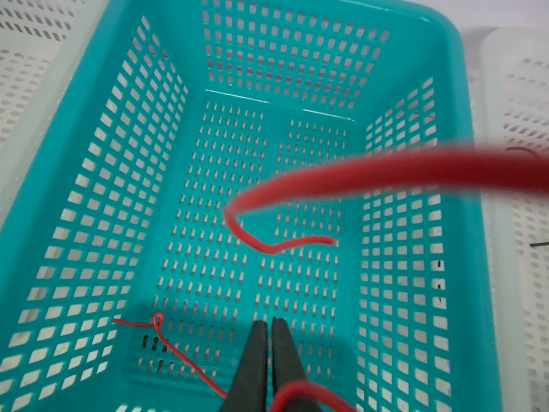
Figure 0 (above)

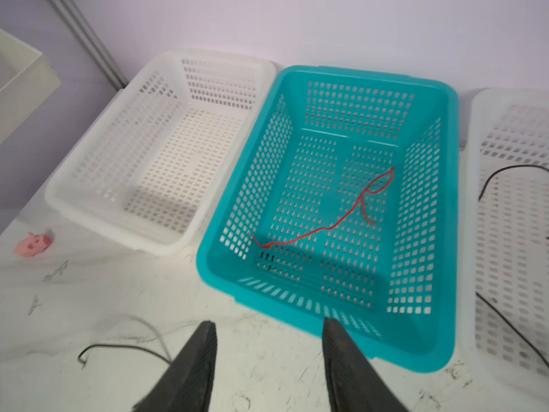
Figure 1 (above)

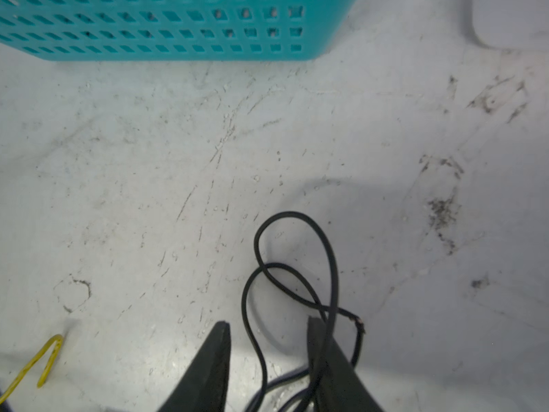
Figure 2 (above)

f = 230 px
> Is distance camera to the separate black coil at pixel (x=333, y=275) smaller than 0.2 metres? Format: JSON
{"estimate": true}
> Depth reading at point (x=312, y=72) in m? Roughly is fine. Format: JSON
{"estimate_m": 0.14}
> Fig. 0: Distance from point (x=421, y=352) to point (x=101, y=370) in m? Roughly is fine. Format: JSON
{"estimate_m": 0.23}
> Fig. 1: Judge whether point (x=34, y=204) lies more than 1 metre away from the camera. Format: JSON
{"estimate": false}
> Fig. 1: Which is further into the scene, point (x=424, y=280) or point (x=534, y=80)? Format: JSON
{"estimate": "point (x=534, y=80)"}
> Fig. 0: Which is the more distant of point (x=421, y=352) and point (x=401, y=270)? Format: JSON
{"estimate": "point (x=401, y=270)"}
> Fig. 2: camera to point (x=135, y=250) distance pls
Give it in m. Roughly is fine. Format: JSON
{"estimate_m": 0.14}
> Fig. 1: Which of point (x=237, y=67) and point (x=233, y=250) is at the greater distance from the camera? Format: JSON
{"estimate": "point (x=237, y=67)"}
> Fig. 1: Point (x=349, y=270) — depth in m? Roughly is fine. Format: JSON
{"estimate_m": 0.34}
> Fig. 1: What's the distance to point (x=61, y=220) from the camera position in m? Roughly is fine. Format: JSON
{"estimate_m": 0.44}
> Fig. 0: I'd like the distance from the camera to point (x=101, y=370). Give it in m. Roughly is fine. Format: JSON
{"estimate_m": 0.17}
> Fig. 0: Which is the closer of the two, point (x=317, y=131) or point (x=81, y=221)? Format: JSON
{"estimate": "point (x=81, y=221)"}
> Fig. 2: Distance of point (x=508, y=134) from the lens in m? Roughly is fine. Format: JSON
{"estimate_m": 0.13}
